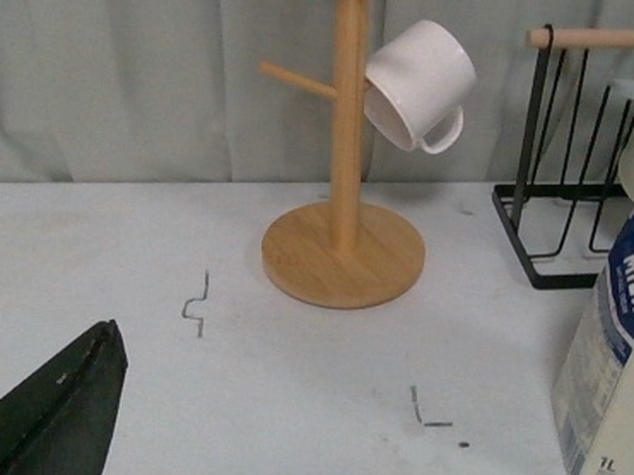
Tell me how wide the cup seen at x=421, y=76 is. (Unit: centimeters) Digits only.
8.1

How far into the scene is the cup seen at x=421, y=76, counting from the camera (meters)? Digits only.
0.462

